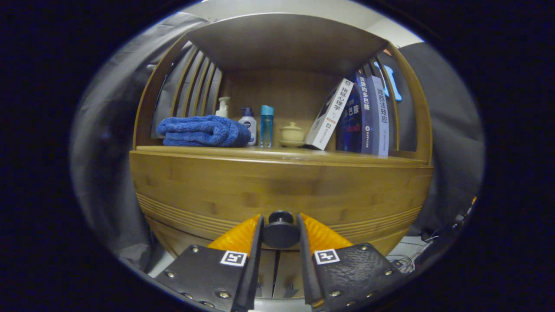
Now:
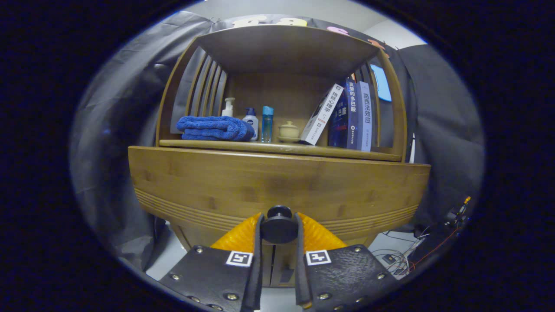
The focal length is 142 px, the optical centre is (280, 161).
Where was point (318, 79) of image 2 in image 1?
[323, 76]
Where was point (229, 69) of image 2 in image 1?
[224, 66]
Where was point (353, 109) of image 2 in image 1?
[366, 107]
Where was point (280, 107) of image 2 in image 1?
[282, 106]
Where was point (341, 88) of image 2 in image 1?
[351, 83]
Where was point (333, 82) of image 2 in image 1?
[340, 78]
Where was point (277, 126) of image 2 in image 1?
[278, 128]
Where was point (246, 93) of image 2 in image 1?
[243, 92]
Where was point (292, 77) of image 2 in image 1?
[294, 74]
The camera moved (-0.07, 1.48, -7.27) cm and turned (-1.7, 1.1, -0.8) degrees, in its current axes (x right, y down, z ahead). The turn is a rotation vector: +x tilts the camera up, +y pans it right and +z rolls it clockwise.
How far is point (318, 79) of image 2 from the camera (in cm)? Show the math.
Match in image 1: (323, 76)
Lens distortion: too large to triangulate
Depth by eye ≈ 54.1 cm
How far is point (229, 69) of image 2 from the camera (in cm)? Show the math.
Match in image 1: (224, 66)
Lens distortion: too large to triangulate
Depth by eye ≈ 47.5 cm
